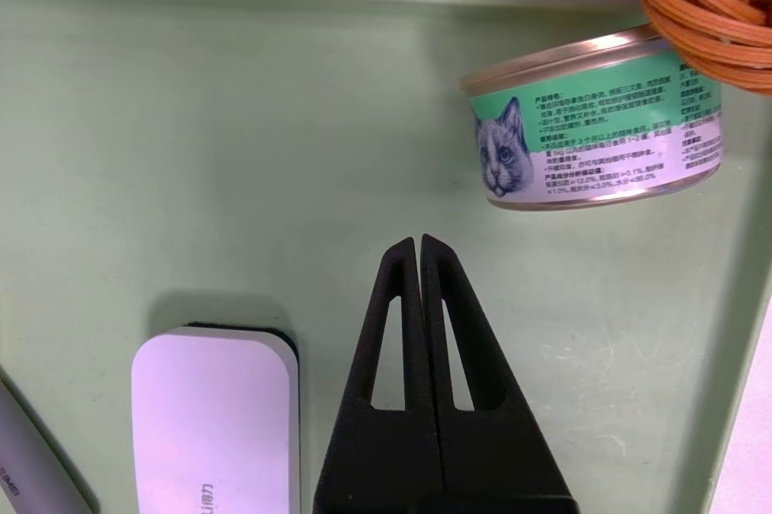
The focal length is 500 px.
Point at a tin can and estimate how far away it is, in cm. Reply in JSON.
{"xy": [595, 122], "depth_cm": 11.0}
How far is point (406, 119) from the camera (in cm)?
17.4
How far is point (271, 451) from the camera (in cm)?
17.8
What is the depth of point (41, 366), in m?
0.216
